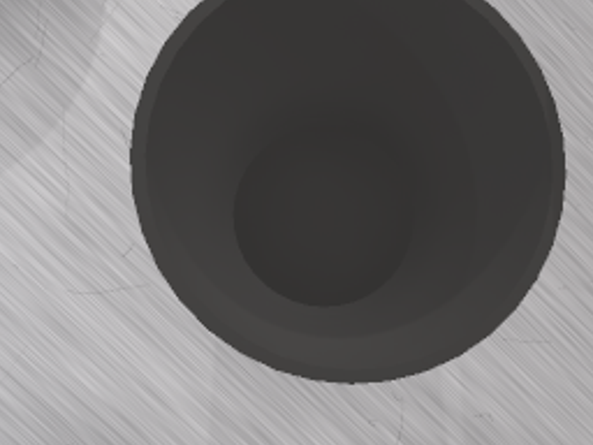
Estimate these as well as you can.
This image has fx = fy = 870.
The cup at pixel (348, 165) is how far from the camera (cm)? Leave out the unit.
28.2

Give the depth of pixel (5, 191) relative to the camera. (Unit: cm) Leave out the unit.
28.1

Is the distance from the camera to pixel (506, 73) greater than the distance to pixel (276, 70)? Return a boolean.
False

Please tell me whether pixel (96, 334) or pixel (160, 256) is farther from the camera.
pixel (96, 334)

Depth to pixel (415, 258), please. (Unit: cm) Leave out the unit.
26.6

